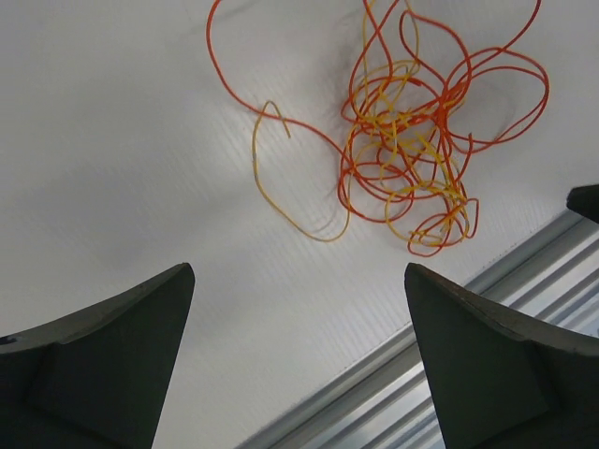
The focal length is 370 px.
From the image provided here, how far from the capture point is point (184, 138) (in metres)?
0.23

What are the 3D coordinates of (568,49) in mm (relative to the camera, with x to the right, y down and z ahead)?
(223, -147, 281)

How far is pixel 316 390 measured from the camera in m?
0.30

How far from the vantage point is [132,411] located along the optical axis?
99 mm

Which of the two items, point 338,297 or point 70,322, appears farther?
point 338,297

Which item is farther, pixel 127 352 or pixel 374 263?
pixel 374 263

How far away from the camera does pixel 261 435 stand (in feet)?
0.99

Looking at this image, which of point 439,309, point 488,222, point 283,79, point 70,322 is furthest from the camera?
point 488,222

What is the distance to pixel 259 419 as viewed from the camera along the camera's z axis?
29.8cm

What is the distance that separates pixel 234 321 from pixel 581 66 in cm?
34.5

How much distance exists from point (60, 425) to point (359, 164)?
23.1cm

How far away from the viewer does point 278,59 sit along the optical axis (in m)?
0.23

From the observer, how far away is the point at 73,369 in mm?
74

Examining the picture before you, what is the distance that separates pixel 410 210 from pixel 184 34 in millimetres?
198

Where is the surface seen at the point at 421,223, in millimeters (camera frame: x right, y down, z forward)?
(105, -8, 287)

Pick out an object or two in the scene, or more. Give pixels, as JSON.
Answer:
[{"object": "cables", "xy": [412, 140]}]

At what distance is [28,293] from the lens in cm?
23.3

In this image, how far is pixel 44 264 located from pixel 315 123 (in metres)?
0.20
